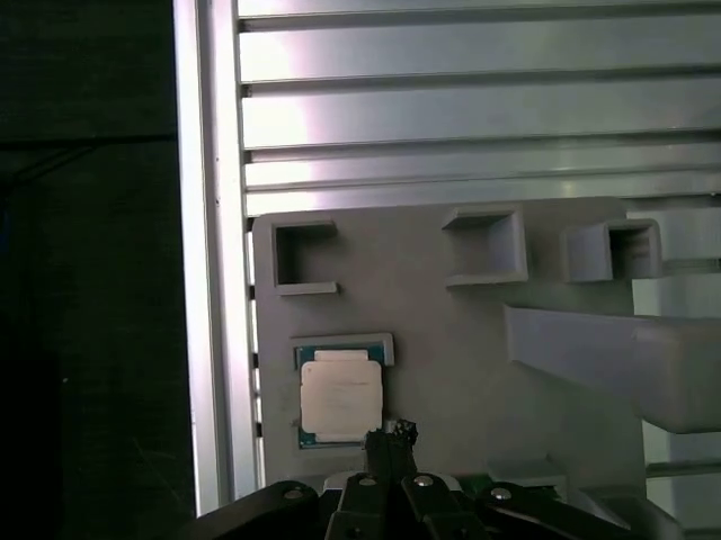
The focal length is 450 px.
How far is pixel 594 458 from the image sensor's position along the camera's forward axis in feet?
0.840

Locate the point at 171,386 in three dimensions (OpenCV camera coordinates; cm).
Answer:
(-45.7, 26.9, 108.3)

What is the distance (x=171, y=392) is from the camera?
3.551 feet

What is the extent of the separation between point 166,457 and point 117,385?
0.212m

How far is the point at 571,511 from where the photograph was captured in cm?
10.6

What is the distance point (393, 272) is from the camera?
256 millimetres

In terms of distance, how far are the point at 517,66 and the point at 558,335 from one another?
0.168m

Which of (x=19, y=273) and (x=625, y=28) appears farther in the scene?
(x=19, y=273)

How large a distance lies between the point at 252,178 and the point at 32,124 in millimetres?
1175

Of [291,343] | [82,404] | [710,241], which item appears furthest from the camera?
[82,404]

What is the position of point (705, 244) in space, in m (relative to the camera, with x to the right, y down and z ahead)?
(0.210, -0.019, 0.267)

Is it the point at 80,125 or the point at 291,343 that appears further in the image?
the point at 80,125

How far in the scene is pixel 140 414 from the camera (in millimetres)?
1080

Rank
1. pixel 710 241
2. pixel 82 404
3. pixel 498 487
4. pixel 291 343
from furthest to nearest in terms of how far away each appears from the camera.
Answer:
pixel 82 404 > pixel 710 241 > pixel 291 343 > pixel 498 487

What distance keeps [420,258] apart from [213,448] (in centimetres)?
16.3

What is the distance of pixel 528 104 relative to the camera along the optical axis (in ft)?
0.875

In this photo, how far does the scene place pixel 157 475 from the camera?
107.5 cm

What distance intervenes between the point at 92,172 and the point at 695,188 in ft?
4.005

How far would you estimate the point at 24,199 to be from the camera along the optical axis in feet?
3.602

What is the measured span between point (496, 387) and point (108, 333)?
42.79 inches

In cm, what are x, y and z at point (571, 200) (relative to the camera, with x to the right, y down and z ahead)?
(12.4, -4.4, 26.0)

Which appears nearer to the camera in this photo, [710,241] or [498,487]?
[498,487]

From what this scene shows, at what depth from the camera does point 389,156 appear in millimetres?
265
